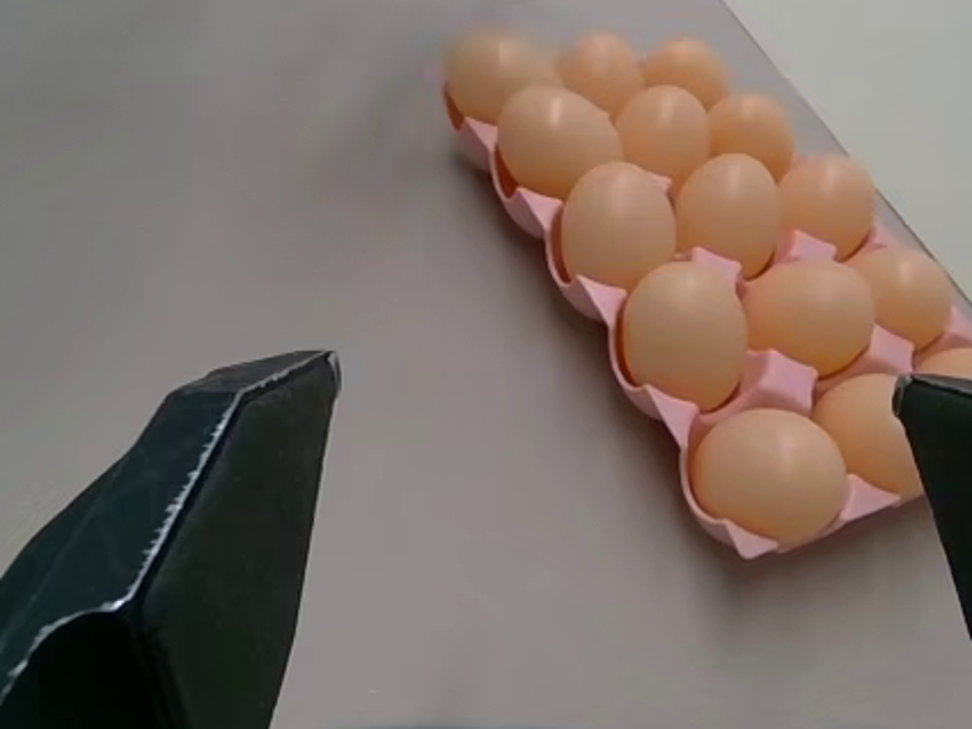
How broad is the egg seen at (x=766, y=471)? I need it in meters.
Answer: 0.042 m.
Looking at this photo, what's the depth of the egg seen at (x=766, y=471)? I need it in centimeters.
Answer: 24.5 cm.
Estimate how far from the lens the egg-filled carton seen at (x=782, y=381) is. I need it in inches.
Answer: 11.0 in.
